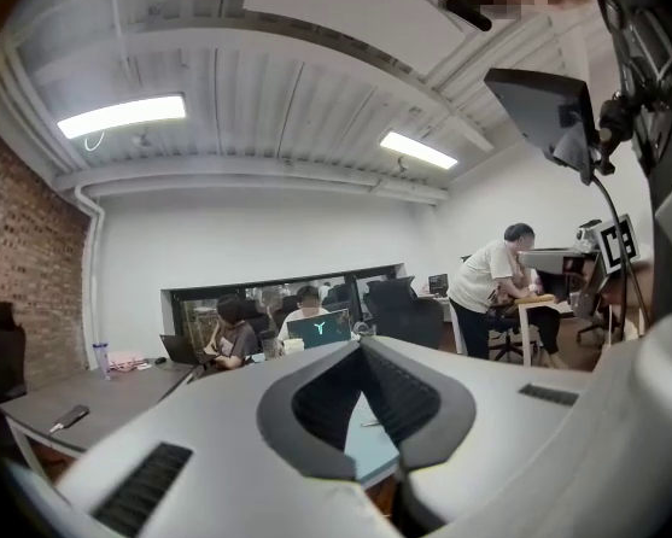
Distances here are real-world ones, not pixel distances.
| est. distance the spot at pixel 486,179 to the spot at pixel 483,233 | 3 ft |
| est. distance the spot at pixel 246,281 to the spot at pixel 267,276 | 1 ft |
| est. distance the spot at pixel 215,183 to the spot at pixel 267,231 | 3 ft |
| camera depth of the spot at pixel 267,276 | 8 ft |
